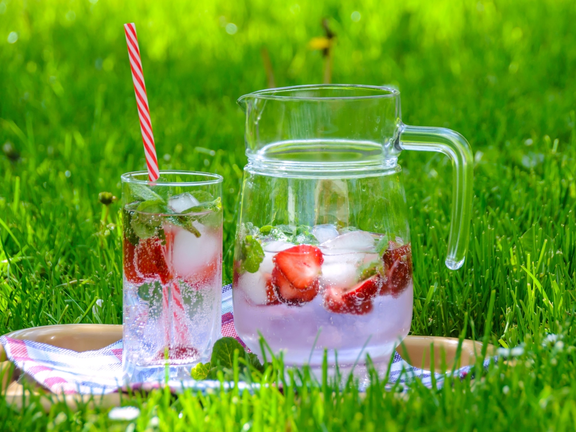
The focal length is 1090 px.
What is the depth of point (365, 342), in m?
0.75
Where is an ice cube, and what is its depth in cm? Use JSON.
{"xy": [194, 250], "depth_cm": 75.5}
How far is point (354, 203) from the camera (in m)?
0.75
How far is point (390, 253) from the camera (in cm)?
75.6
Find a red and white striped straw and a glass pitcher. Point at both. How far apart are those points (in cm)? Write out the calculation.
Red and white striped straw: pixel (142, 101), depth ≈ 78.0 cm
Glass pitcher: pixel (331, 222), depth ≈ 75.1 cm
Difference across the image ≈ 16.0 cm
Depth difference = 78.0 − 75.1 = 2.9 cm
Distance = √(difference across the image² + depth difference²) = √(16.0² + 2.9²) = 16.3 cm
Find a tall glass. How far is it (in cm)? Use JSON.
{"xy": [170, 273], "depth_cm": 75.1}
